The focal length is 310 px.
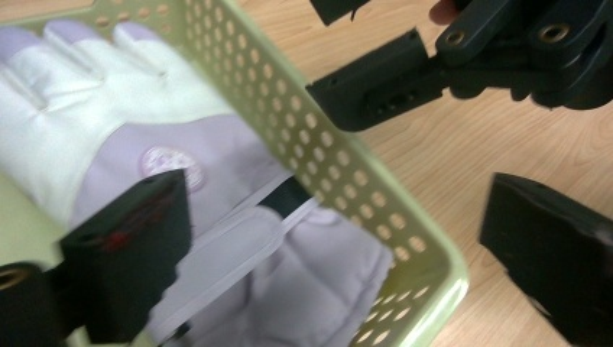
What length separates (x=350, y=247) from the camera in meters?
0.15

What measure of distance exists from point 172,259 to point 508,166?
0.32m

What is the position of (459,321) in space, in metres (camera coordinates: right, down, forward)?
(0.106, 0.102, 0.213)

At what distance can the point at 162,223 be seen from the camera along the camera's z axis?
0.07 meters

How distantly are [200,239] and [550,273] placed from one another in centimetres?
11.9

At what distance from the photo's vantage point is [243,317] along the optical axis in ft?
0.45

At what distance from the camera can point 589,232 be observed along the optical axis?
0.198ft

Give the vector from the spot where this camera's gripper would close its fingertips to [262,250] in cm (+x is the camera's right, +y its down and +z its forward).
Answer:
(-2.9, 2.8, 2.5)

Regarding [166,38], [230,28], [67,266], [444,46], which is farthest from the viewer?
[166,38]

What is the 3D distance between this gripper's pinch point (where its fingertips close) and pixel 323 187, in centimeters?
7.7

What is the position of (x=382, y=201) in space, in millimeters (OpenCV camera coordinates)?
(40, 15, 160)

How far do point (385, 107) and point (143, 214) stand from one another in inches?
2.99

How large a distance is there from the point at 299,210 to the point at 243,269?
0.04 meters

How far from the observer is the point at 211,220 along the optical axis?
0.14 meters

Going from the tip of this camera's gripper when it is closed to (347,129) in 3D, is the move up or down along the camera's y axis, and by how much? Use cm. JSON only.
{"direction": "up", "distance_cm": 2.2}

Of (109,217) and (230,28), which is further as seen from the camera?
(230,28)

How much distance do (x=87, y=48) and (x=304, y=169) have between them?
138mm

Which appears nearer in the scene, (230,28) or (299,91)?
(299,91)

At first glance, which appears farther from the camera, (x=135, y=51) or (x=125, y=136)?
(x=135, y=51)

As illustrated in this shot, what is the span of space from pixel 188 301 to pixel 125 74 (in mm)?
120

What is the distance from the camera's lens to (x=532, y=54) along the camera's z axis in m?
0.07

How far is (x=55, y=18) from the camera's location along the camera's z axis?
20.2cm

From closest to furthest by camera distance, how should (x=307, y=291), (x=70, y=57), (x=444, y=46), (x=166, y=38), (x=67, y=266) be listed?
(x=67, y=266) → (x=444, y=46) → (x=307, y=291) → (x=70, y=57) → (x=166, y=38)

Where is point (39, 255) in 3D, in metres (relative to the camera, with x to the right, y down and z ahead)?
(-0.149, 0.046, 0.175)

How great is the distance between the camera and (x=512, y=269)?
0.08 meters

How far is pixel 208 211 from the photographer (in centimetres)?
14.3

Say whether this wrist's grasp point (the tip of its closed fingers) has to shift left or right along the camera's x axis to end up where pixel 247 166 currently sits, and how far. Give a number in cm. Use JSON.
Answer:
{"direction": "left", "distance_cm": 4.0}
